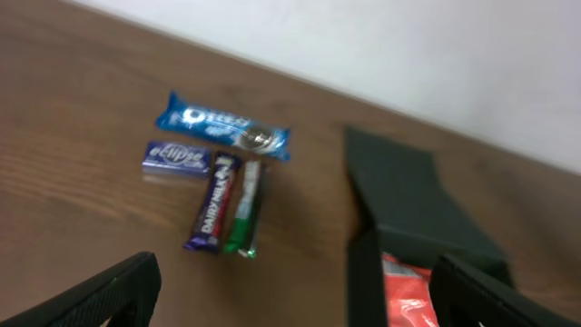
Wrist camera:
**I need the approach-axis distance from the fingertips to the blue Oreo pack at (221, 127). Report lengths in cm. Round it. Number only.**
31

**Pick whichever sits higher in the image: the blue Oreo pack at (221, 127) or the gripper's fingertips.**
The blue Oreo pack at (221, 127).

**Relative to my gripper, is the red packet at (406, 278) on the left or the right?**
right

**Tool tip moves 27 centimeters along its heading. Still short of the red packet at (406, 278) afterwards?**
No.

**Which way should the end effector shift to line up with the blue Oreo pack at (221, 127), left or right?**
left

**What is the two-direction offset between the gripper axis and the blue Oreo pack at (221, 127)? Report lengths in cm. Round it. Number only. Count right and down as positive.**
[-10, 6]

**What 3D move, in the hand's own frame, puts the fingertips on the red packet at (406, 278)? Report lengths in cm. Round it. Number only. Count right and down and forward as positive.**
[13, 20, 18]

